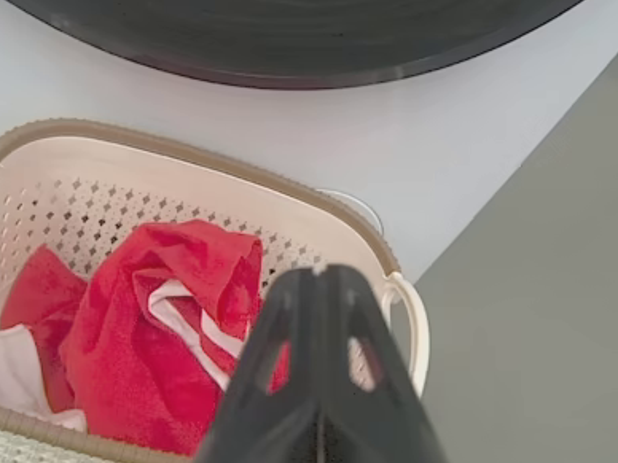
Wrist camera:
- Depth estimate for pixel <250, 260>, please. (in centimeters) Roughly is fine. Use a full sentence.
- Pixel <250, 260> sits 51 centimeters from the camera.
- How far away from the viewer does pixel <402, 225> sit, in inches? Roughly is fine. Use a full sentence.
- Pixel <402, 225> is at a depth of 25 inches.
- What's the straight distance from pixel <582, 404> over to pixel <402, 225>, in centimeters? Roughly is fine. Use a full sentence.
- Pixel <402, 225> lies at a distance from pixel <582, 404> of about 30 centimeters.
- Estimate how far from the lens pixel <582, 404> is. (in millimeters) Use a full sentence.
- Looking through the camera, pixel <582, 404> is about 780 millimeters away.
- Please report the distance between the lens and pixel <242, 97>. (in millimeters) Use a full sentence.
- Pixel <242, 97> sits 545 millimeters from the camera.
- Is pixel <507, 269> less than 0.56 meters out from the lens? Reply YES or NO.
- NO
